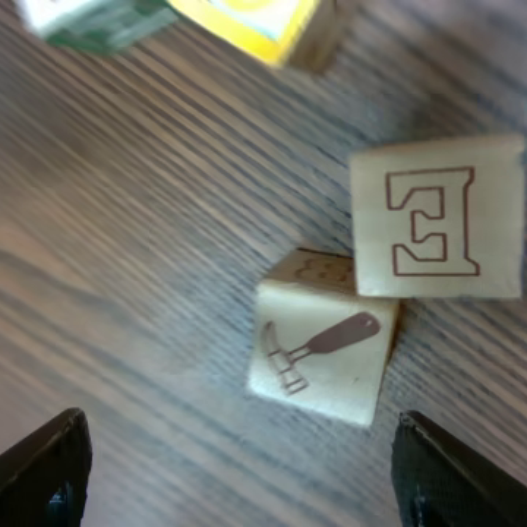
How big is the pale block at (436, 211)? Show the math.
Actual size ~ 2.9 cm
Edge pixels: (436, 141), (436, 296)
Size in pixels = 296 - 141 = 155 px
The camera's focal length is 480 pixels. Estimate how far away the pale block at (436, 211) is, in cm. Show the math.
Depth = focal length * actual size / size in pixels = 480 * 2.9 / 155 = 9.0 cm
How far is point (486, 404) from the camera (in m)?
0.12
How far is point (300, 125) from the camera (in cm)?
12.3
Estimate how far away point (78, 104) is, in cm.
14.8
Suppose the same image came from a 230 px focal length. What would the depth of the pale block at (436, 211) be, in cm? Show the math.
Depth = focal length * actual size / size in pixels = 230 * 2.9 / 155 = 4.3 cm
